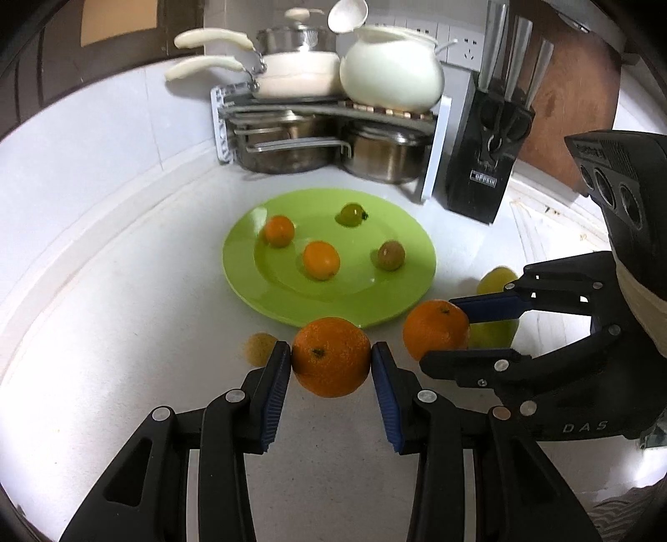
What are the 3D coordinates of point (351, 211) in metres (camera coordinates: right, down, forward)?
(0.024, -0.082, 0.287)

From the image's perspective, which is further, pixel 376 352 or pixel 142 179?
pixel 142 179

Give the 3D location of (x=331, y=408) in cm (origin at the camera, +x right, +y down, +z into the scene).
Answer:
(0.0, 8.8, 16.4)

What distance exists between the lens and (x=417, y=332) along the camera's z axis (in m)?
0.136

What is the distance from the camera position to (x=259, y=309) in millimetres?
196

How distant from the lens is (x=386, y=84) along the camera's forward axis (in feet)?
0.827

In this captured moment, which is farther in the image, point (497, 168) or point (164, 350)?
point (497, 168)

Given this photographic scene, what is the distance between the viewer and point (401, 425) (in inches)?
2.74

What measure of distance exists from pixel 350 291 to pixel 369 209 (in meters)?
0.136

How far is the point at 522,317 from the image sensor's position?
222 mm

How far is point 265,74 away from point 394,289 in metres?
0.393

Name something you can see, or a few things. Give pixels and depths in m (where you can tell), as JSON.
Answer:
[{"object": "knife block", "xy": [486, 167], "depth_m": 0.292}, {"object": "white counter", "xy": [104, 292]}, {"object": "small brown fruit", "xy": [259, 347], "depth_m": 0.171}, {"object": "large orange", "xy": [330, 357], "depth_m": 0.111}, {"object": "green plate", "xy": [250, 267], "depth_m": 0.236}]

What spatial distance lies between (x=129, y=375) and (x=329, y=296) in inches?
7.77

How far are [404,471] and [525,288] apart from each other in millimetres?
141

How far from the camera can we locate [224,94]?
0.348 m

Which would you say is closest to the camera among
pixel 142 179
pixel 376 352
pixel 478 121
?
pixel 376 352

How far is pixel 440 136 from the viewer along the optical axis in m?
0.268

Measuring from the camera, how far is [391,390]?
83mm
